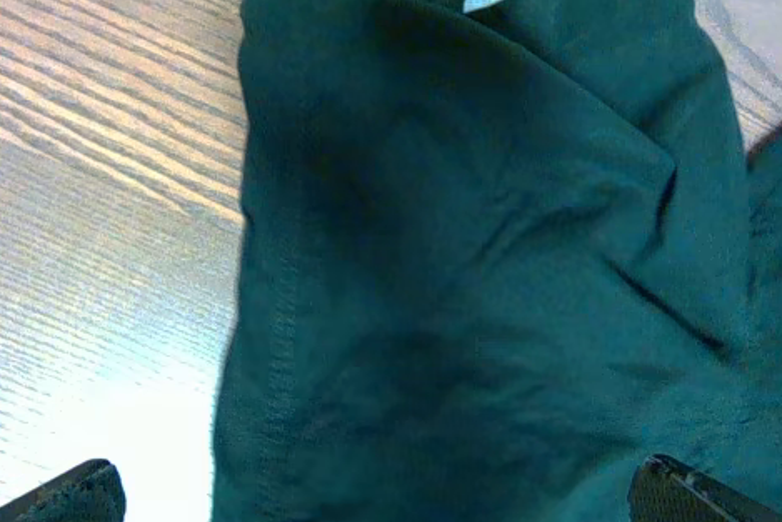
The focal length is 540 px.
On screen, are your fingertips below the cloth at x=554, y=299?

Yes.

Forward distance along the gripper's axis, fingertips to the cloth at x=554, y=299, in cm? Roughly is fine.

Along the gripper's pointing direction, the cloth at x=554, y=299 lies ahead of the fingertips by 19 cm.

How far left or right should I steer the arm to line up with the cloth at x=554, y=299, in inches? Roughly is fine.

The lateral move that lines the hand up with the cloth at x=554, y=299 is 4 in right.

